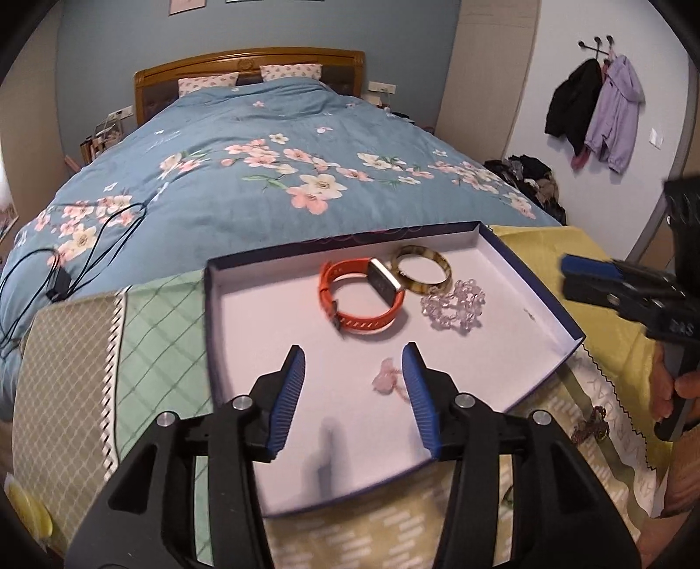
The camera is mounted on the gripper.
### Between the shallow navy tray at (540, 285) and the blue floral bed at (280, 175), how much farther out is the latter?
approx. 252 millimetres

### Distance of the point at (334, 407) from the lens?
approx. 158 millimetres

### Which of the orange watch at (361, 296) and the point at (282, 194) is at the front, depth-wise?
the orange watch at (361, 296)

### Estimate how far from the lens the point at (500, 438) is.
approx. 61 millimetres

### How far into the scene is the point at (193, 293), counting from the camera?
approx. 205 millimetres

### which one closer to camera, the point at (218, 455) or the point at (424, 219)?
the point at (218, 455)

